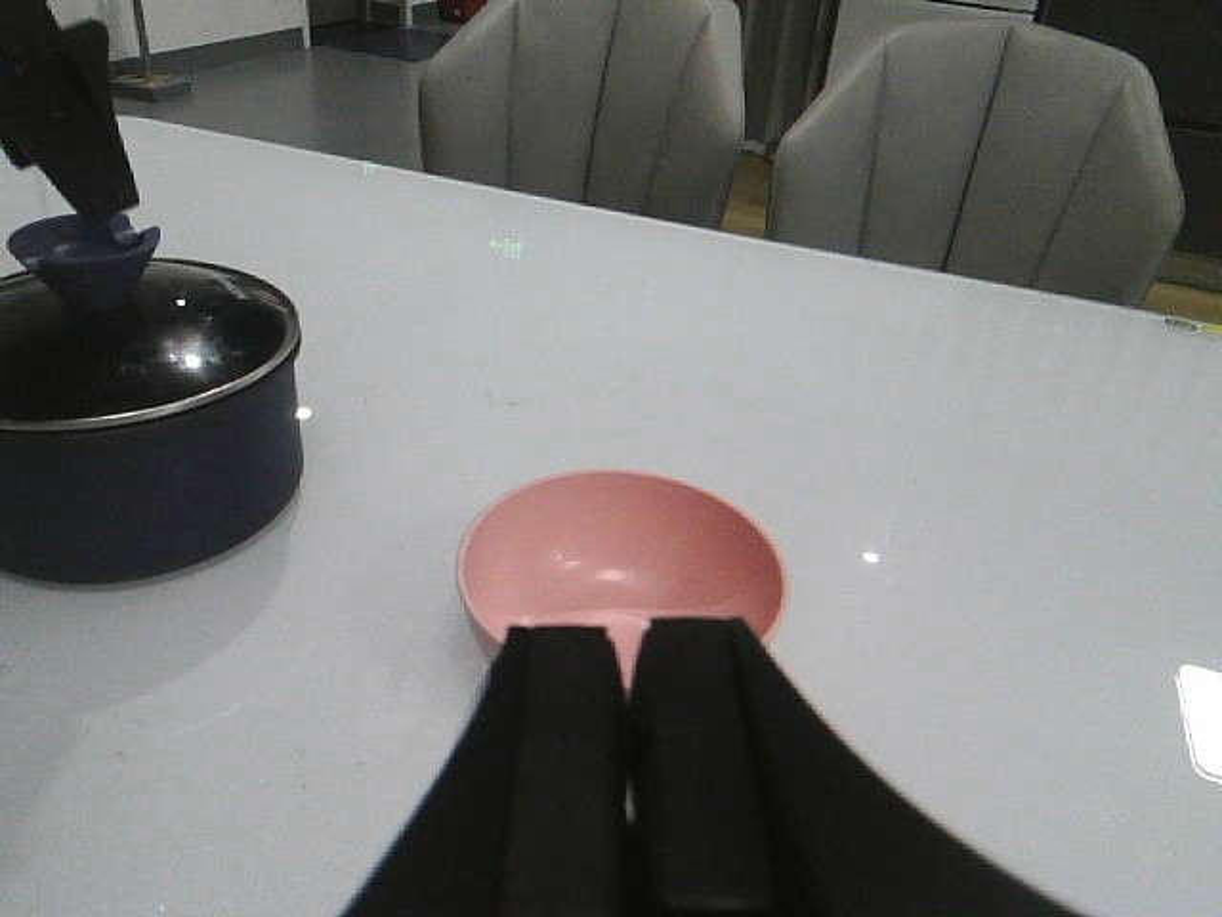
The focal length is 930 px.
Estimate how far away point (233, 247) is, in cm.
78.4
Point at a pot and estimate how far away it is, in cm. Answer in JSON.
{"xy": [149, 430], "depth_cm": 39.7}
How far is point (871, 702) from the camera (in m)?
0.409
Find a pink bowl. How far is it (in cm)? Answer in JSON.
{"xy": [600, 549], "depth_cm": 45.3}
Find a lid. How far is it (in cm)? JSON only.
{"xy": [201, 333], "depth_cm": 45.0}
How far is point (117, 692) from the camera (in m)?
0.385
